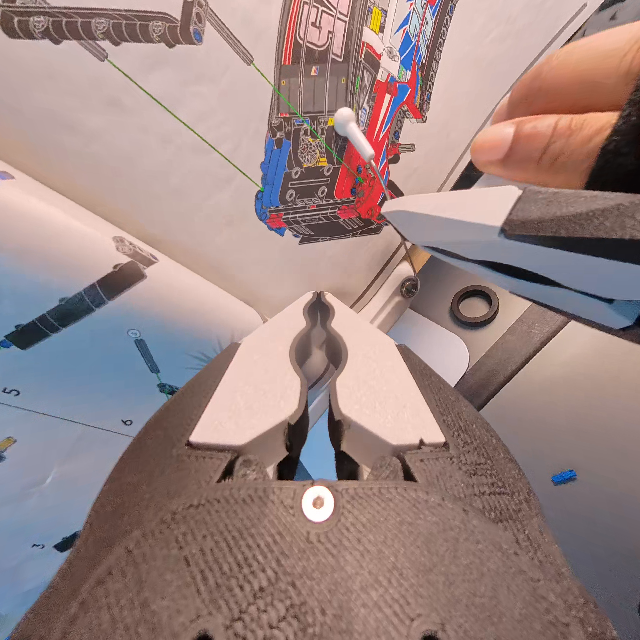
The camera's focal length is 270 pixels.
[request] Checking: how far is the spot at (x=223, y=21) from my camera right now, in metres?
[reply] 0.101 metres
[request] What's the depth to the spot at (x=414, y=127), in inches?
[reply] 5.6 inches
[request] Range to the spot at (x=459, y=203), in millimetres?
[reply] 91 millimetres
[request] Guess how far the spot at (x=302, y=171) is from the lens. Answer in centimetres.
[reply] 12.7 centimetres
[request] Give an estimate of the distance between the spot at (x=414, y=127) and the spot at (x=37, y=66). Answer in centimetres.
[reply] 15.2 centimetres
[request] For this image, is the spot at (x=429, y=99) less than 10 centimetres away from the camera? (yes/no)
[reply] no
